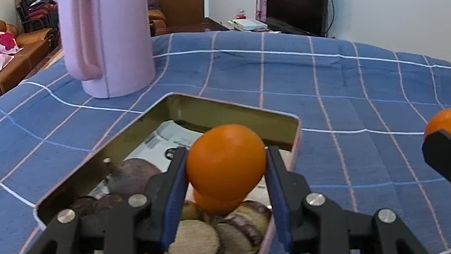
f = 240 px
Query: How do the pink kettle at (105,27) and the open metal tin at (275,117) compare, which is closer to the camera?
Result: open metal tin
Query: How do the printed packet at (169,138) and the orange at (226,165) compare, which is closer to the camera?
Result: orange
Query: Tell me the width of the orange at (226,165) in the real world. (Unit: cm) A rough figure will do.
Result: 4
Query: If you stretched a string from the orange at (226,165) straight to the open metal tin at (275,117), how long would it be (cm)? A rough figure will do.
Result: 14
